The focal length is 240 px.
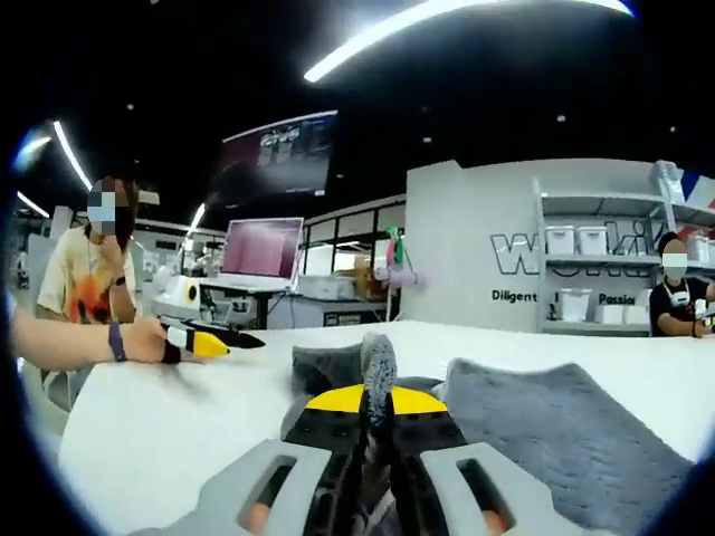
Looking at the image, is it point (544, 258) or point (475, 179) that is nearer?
point (544, 258)

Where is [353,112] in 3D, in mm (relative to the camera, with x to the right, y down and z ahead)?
(-194, -1818, 2077)

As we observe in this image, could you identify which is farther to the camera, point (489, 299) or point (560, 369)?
point (489, 299)

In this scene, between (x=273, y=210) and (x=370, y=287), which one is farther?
(x=370, y=287)

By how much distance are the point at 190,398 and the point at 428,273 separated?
9.092 feet

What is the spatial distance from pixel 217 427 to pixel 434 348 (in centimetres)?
52.8

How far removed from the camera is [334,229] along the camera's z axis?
5043 mm

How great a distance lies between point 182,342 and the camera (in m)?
0.221

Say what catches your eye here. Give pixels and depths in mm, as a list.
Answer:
- monitor (261,251): 813 mm
- towel (547,430): 141 mm

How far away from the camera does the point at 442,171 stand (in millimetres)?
2760

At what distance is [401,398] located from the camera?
0.094 m

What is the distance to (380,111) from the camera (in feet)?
6.682

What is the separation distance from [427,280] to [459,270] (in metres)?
0.414

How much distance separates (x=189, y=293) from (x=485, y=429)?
16.58 inches

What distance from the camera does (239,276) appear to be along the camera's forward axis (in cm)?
77.8

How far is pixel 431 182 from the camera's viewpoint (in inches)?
112.21

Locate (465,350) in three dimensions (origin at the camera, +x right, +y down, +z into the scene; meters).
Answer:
(0.244, 0.182, 0.564)

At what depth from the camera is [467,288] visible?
264.2 cm
